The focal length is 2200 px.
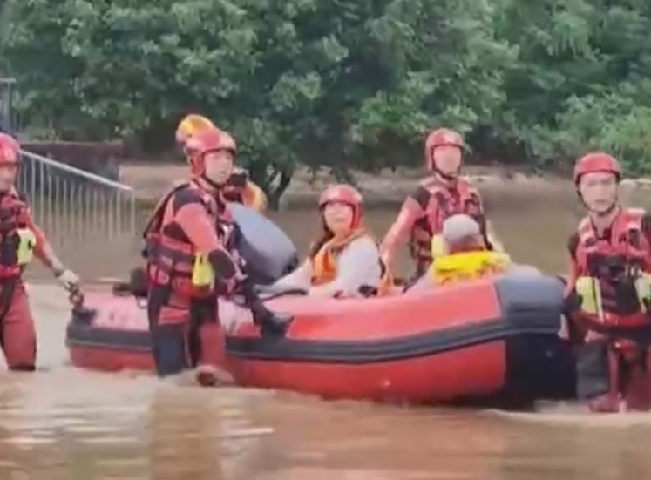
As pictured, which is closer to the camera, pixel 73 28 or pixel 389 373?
pixel 389 373

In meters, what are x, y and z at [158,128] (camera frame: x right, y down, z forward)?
(-2.07, -1.38, 27.26)

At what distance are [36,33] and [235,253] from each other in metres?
16.7

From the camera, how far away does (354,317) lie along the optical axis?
34.5ft

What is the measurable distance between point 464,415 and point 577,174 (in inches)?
48.4

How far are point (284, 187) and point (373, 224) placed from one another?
2354 millimetres

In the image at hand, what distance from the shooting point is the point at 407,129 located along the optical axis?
27.5 m

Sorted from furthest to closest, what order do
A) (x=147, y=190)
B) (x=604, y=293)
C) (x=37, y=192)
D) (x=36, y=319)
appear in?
(x=147, y=190)
(x=37, y=192)
(x=36, y=319)
(x=604, y=293)

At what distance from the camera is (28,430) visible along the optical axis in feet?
31.7

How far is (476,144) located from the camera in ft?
111

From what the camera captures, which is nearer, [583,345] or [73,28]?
[583,345]

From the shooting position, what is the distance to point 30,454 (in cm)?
894

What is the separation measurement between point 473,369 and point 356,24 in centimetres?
1763

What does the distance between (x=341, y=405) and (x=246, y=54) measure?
16.0 m

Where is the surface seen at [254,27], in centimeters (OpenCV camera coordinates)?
(-86, -256, 2656)

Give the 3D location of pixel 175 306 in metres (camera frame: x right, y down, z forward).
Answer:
(-0.75, 0.33, 10.95)

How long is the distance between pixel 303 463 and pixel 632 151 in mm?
24596

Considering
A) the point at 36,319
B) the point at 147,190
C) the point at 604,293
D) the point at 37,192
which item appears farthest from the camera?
the point at 147,190

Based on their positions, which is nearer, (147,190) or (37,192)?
(37,192)

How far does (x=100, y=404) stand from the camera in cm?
1059

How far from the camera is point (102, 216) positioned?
23097 millimetres

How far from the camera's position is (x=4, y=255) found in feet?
37.1

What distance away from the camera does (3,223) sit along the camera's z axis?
36.9 ft
